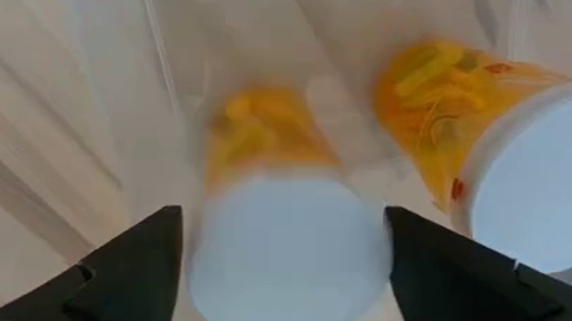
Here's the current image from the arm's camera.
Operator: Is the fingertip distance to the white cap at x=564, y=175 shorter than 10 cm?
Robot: Yes
